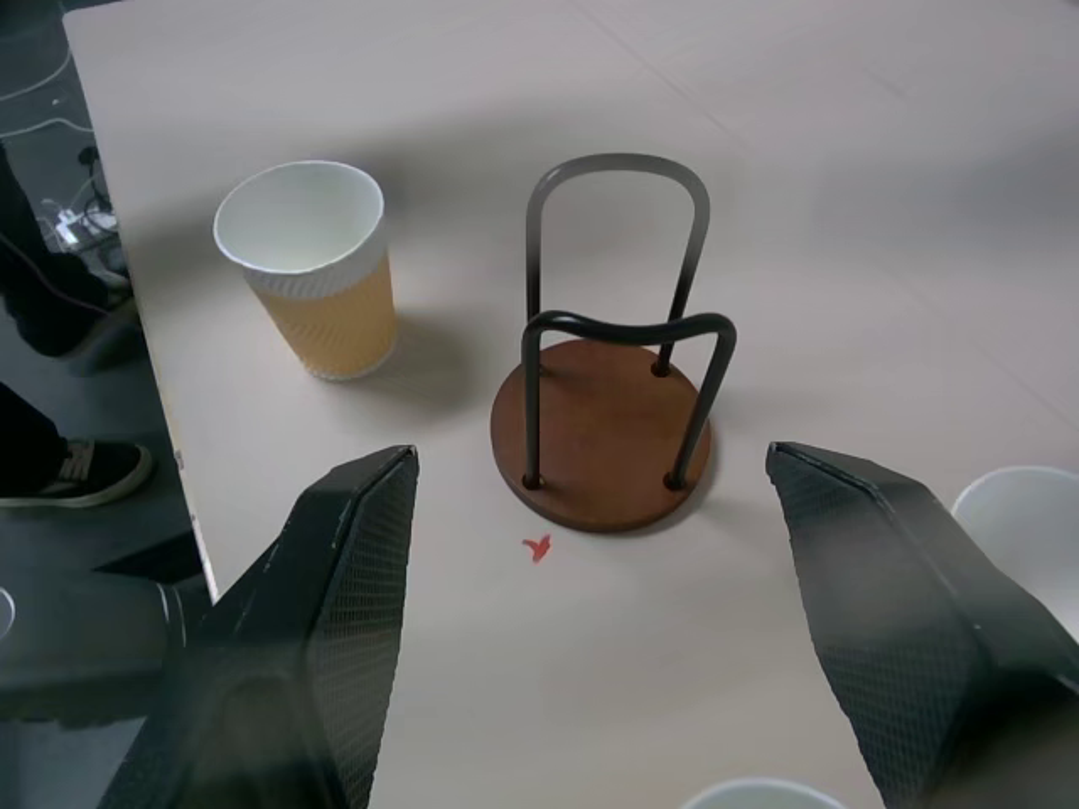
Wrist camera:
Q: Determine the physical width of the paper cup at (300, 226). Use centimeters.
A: 6.4cm.
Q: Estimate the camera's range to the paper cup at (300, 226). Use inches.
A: 12.6in.
